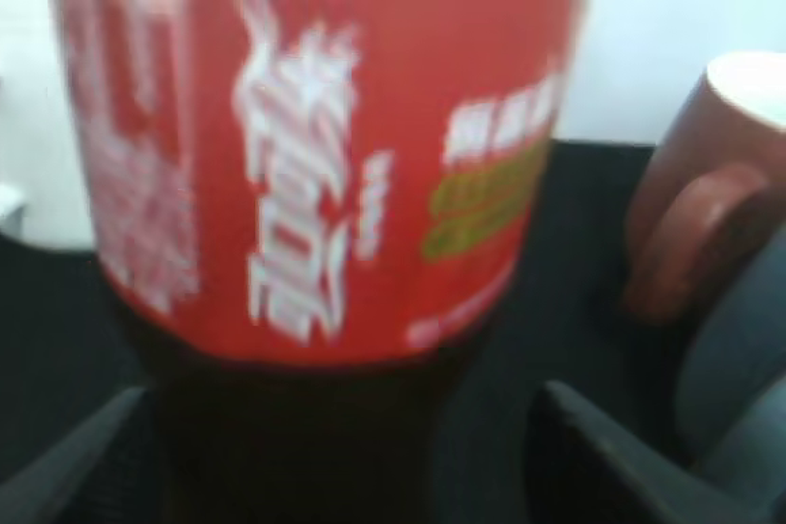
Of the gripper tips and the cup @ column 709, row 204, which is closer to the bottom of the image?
The gripper tips.
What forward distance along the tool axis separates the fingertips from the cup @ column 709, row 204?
~9.9cm.
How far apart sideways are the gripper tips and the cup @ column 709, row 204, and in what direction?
Right 11.4cm.
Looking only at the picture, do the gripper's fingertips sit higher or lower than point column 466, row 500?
Higher.
